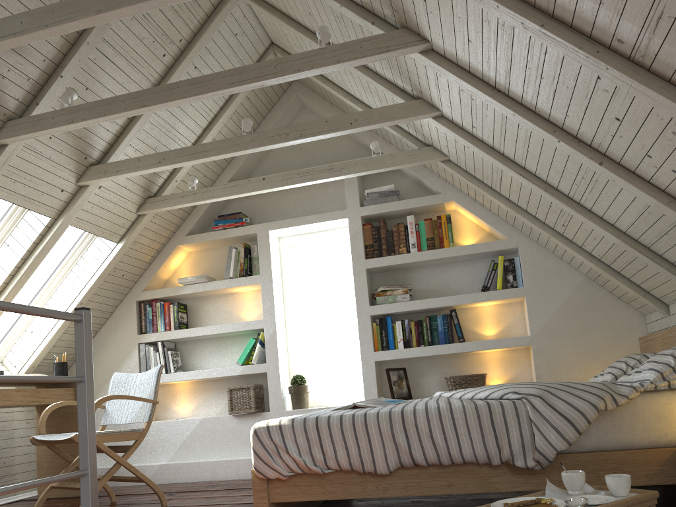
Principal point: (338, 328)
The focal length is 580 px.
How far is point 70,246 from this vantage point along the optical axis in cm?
406

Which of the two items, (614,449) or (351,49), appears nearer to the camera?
(614,449)

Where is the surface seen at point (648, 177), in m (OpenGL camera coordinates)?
(1.11, 0.54, -2.08)

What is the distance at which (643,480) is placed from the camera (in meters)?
1.91

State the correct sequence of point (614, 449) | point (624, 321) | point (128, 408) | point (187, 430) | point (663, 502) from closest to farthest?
1. point (614, 449)
2. point (663, 502)
3. point (128, 408)
4. point (624, 321)
5. point (187, 430)

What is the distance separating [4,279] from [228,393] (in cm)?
160

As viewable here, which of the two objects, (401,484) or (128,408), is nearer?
(401,484)

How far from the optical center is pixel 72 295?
407cm

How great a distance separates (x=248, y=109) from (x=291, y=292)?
136 centimetres

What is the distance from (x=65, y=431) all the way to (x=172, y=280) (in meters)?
1.40

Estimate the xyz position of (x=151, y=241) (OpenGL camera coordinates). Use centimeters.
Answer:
(-138, 65, -431)

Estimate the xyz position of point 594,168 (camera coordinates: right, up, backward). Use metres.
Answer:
(0.97, 0.61, -2.21)

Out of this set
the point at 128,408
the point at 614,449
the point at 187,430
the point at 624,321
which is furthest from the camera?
the point at 187,430

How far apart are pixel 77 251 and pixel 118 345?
0.81m

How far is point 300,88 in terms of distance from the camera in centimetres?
433

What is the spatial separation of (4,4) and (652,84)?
2.51 metres

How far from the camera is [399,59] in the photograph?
105 inches

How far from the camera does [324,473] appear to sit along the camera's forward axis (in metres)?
2.12

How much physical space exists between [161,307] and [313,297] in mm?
1169

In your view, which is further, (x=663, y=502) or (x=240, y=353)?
(x=240, y=353)

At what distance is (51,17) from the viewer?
6.63 ft

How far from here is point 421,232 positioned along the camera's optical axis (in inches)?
160

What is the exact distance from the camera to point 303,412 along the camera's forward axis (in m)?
4.10
